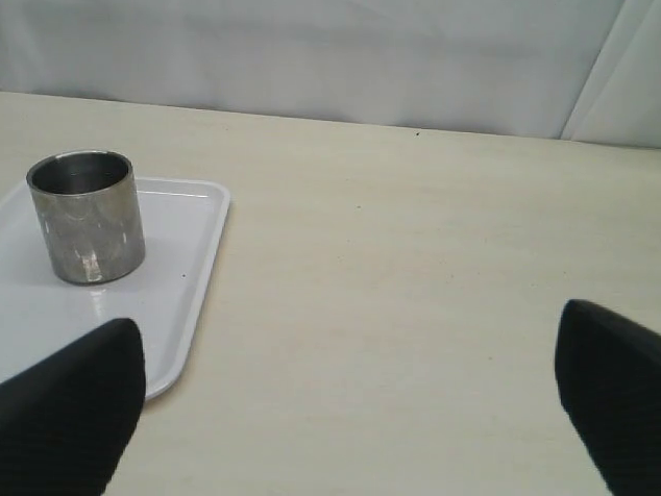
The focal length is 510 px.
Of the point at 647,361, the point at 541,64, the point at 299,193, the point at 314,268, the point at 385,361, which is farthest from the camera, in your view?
the point at 541,64

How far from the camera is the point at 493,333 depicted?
38.0cm

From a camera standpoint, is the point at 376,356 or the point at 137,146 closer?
the point at 376,356

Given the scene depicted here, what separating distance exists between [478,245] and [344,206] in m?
0.13

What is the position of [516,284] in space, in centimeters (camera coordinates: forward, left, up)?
(42.7, -15.3, -3.0)

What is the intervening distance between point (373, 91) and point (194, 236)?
0.32 m

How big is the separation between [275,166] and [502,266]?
0.844ft

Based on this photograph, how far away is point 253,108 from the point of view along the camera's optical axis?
2.174 ft

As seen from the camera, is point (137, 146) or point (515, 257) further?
point (137, 146)

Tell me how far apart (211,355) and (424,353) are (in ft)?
0.47

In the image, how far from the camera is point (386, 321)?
1.247 ft

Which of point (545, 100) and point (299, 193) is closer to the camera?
point (299, 193)

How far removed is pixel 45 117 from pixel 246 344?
446 mm

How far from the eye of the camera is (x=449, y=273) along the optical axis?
1.416 feet

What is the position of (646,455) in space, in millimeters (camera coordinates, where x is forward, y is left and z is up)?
(84, -50, -33)

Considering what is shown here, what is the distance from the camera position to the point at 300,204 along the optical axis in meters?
0.50

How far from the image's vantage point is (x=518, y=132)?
0.66 metres

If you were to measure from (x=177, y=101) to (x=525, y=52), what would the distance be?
434 millimetres

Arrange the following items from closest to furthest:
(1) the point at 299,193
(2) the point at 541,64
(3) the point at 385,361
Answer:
(3) the point at 385,361 → (1) the point at 299,193 → (2) the point at 541,64

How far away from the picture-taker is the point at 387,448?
300 millimetres

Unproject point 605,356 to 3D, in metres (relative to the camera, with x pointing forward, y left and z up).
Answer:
(0.094, -0.049, -0.019)

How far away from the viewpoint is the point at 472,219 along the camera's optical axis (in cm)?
50.2

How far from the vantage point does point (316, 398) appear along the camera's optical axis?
323 millimetres
